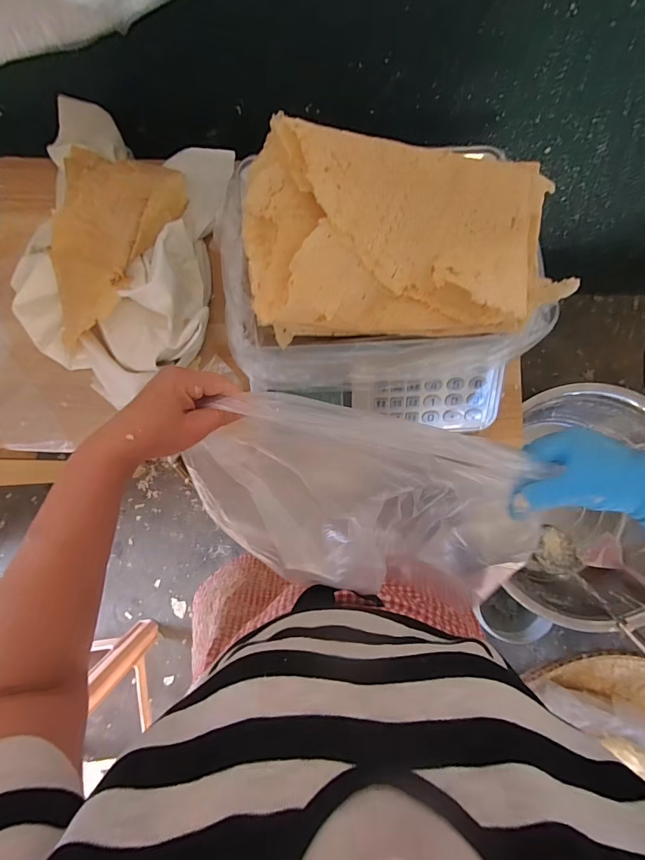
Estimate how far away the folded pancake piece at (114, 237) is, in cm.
52.8
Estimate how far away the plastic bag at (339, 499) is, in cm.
38.6
